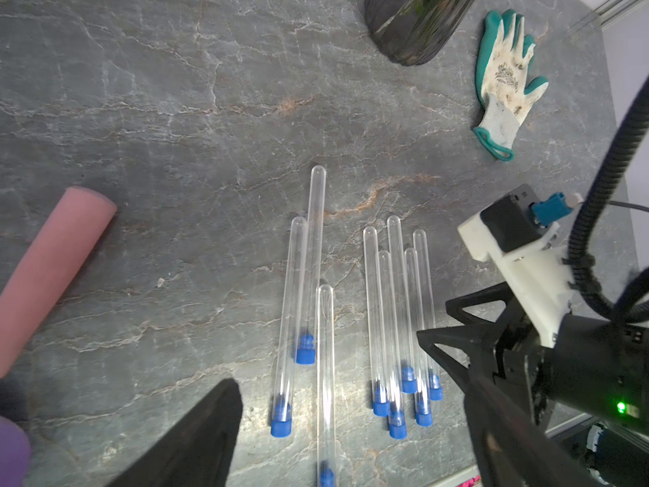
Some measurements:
Estimate the sideways and vertical offset of the pink-handled purple scoop at (39, 278) from the gripper's line of sight. Answer in mm. A rough figure will do. Answer in JSON. Use signs: + is right and up.

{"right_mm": -171, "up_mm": 2}

Report the depth value at the pink-handled purple scoop at (39, 278). Answer in mm. A rough figure will do. Answer in JSON.

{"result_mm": 151}

